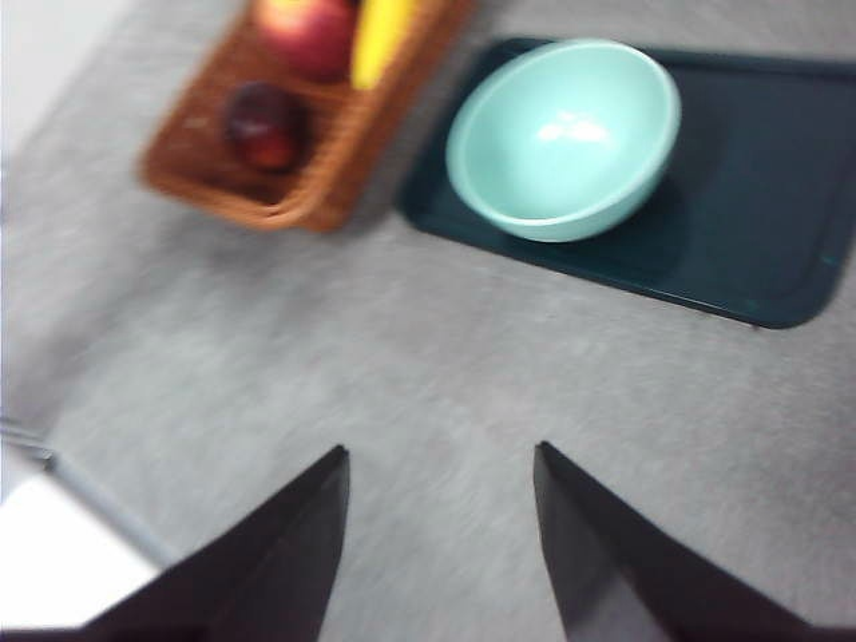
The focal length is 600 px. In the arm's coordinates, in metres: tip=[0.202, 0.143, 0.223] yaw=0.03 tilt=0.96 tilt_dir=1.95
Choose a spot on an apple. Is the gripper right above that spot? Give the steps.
Apple: pixel (309, 28)
Where the gripper would land: (625, 574)
Offset right in the picture ≈ -0.160 m
Offset up in the picture ≈ 0.373 m
Picture right, in the arm's axes = (cos(yaw), sin(yaw)) = (cos(0.03), sin(0.03)) = (1.000, 0.030)
Picture up, in the arm's axes = (-sin(yaw), cos(yaw)) = (-0.030, 1.000)
Move = offset right · picture right + offset up · picture up = -0.160 · (1.000, 0.030) + 0.373 · (-0.030, 1.000) = (-0.171, 0.368) m
Goal = tip + move = (0.202, 0.143) + (-0.171, 0.368) = (0.031, 0.511) m
Length of the move = √((-0.171)² + 0.368²) = 0.406 m
Lined up (within 0.02 m)? 0.406 ≥ 0.02, so no
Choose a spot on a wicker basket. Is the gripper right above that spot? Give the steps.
Wicker basket: pixel (320, 189)
Where the gripper would land: (625, 574)
Offset right in the picture ≈ -0.144 m
Offset up in the picture ≈ 0.224 m
Picture right, in the arm's axes = (cos(yaw), sin(yaw)) = (cos(0.03), sin(0.03)) = (1.000, 0.030)
Picture up, in the arm's axes = (-sin(yaw), cos(yaw)) = (-0.030, 1.000)
Move = offset right · picture right + offset up · picture up = -0.144 · (1.000, 0.030) + 0.224 · (-0.030, 1.000) = (-0.151, 0.220) m
Goal = tip + move = (0.202, 0.143) + (-0.151, 0.220) = (0.051, 0.363) m
Length of the move = √((-0.151)² + 0.220²) = 0.267 m
Lined up (within 0.02 m)? 0.267 ≥ 0.02, so no
